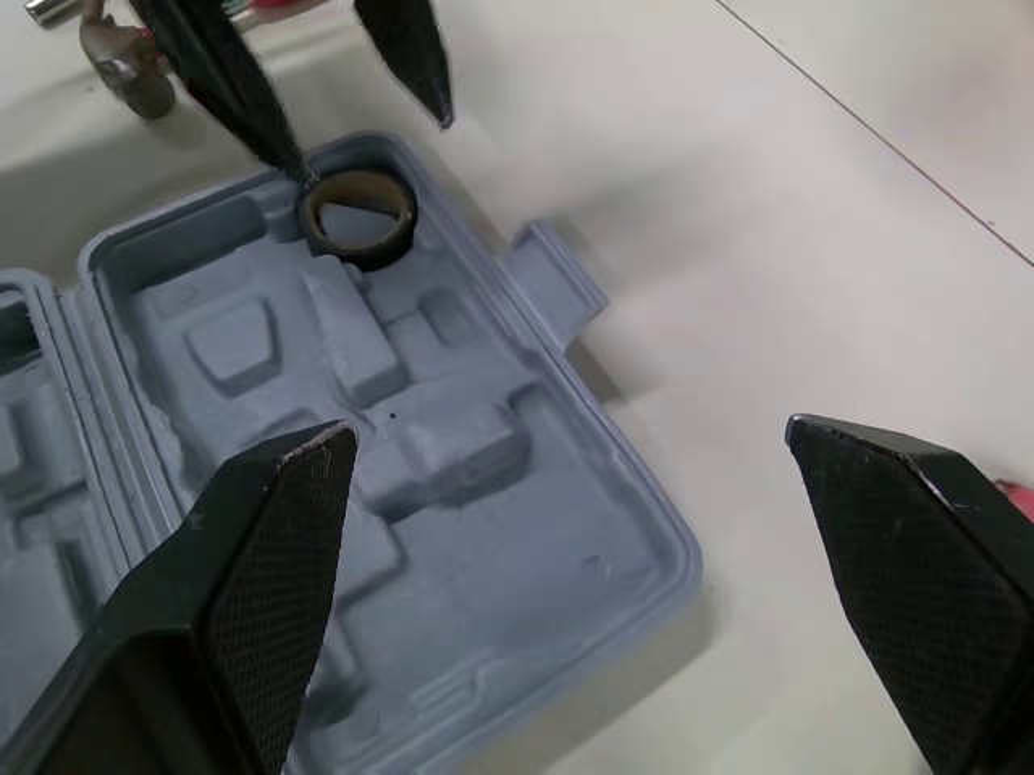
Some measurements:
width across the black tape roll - 4.2 cm
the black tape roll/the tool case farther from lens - The black tape roll
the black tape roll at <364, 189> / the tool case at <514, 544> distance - 14.4 cm
